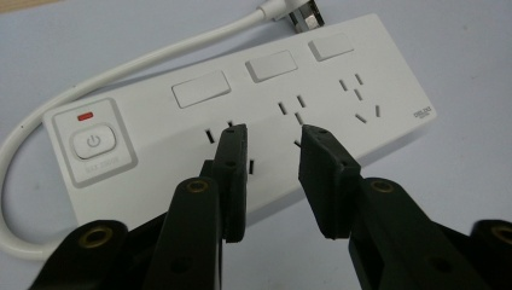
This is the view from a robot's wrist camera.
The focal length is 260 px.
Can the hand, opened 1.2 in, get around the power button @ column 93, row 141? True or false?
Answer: True.
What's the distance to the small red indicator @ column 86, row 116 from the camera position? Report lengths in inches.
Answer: 5 in.
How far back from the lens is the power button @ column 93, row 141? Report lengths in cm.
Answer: 12 cm.
